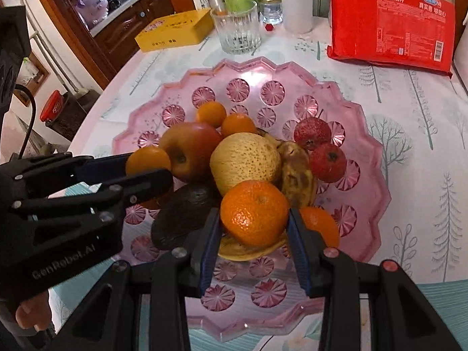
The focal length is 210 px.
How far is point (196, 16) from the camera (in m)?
0.37
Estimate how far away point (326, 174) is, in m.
0.16
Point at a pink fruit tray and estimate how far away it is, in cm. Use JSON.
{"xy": [257, 296], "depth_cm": 13.8}
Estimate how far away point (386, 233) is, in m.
0.18
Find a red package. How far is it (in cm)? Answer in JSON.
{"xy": [388, 21], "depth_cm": 21.5}
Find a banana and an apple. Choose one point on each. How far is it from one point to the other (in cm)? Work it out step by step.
Banana: at (299, 182), depth ≈ 17.7 cm
Apple: at (189, 144), depth ≈ 18.2 cm
Gap across the image ≈ 10.5 cm
Depth gap = 18.2 − 17.7 = 0.5 cm
Distance = √(gap across the image² + depth gap²) = √(10.5² + 0.5²) = 10.5 cm
